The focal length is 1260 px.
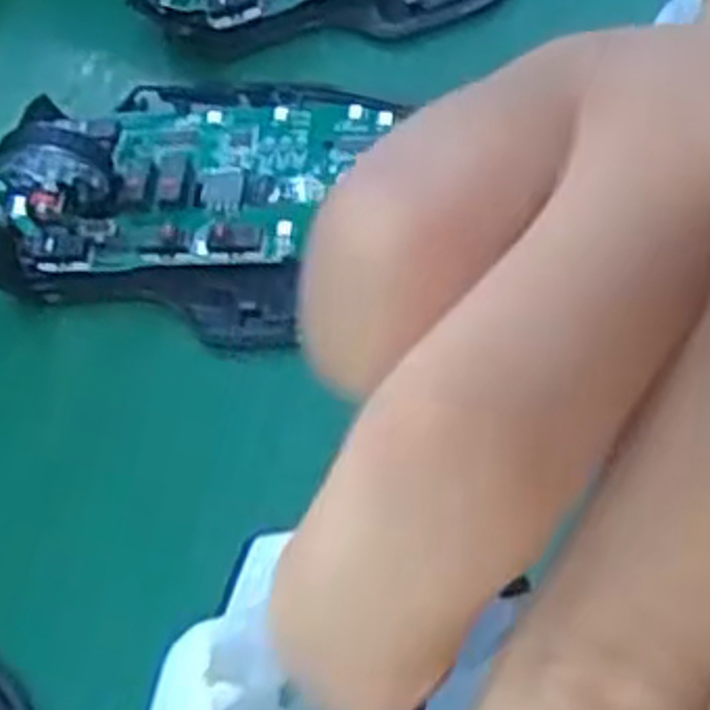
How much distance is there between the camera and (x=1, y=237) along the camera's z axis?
32.2 cm

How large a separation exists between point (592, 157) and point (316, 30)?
0.243 metres

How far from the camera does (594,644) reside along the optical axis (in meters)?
0.099

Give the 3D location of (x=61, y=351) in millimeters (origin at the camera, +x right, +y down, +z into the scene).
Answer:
(-70, -1, 318)

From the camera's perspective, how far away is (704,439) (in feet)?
0.326

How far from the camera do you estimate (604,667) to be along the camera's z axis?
0.325 feet

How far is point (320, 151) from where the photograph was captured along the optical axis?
1.038 feet

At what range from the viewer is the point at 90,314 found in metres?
0.316

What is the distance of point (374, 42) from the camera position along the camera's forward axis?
13.27 inches

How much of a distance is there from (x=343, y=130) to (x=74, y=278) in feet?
0.244

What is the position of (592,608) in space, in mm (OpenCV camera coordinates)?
(19, 20, 100)

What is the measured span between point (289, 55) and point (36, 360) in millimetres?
101

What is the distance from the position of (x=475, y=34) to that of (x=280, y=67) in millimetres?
53

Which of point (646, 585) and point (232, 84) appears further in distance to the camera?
point (232, 84)

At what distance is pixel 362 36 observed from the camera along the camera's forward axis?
33.8cm

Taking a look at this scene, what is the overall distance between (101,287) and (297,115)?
0.210 feet

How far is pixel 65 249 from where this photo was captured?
312mm

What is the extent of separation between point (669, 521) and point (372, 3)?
26.4 cm

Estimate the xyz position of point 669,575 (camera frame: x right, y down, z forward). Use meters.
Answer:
(0.024, 0.017, 0.099)

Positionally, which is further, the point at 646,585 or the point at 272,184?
the point at 272,184
